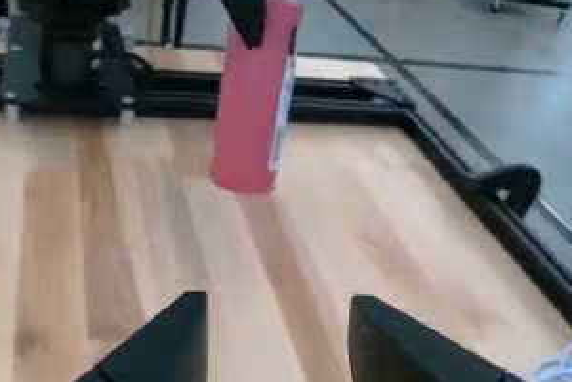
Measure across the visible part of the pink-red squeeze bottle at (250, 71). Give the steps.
True size ≈ 5.0 cm
Edge pixels: (223, 68), (293, 78)
Size in pixels = √((293 − 223)² + (78 − 68)²) = 71 px
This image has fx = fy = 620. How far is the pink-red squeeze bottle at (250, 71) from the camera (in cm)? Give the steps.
Distance from the camera = focal length × true size ÷ size in pixels = 620 × 5.0 ÷ 71 = 43.7 cm
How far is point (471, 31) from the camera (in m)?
4.08
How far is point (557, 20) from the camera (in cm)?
467.1
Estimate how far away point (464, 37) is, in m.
3.98
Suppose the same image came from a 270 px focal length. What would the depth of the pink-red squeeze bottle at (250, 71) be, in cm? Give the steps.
Distance from the camera = focal length × true size ÷ size in pixels = 270 × 5.0 ÷ 71 = 19.0 cm
